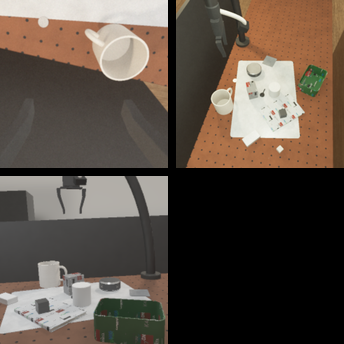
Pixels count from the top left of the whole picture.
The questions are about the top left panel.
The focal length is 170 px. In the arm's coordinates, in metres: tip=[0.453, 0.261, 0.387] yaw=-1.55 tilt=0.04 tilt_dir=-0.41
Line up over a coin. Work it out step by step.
Coin: pixel (43, 22)
Spot straight below the gripper: (67, 21)
Error right in the image: about -0.054 m
Error up in the image: about 0.000 m
Image right, in the arm's axes = (cos(yaw), sin(yaw)) = (cos(-1.55), sin(-1.55)) = (0.021, -1.000)
Image up, in the arm's axes = (-sin(yaw), cos(yaw)) = (1.000, 0.021)
Move = error right * image right + error up * image up = -0.054 * (0.021, -1.000) + 0.000 * (1.000, 0.021) = (-0.001, 0.054) m
Goal = tip + move = (0.453, 0.261) + (-0.001, 0.054) = (0.452, 0.315) m
Length of the move = sqrt((-0.001)^2 + 0.054^2) = 0.054 m
Lined up to begin with (within 0.02 m)? 0.054 >= 0.02, so no
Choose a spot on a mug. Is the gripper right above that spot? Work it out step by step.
Mug: pixel (120, 53)
Spot straight below the gripper: (67, 21)
Error right in the image: about 0.128 m
Error up in the image: about -0.072 m
Image right, in the arm's axes = (cos(yaw), sin(yaw)) = (cos(-1.55), sin(-1.55)) = (0.021, -1.000)
Image up, in the arm's axes = (-sin(yaw), cos(yaw)) = (1.000, 0.021)
Move = error right * image right + error up * image up = 0.128 * (0.021, -1.000) + (-0.072) * (1.000, 0.021) = (-0.069, -0.130) m
Goal = tip + move = (0.453, 0.261) + (-0.069, -0.130) = (0.384, 0.131) m
Length of the move = sqrt((-0.069)^2 + (-0.130)^2) = 0.147 m
Lined up (within 0.02 m)? 0.147 >= 0.02, so no
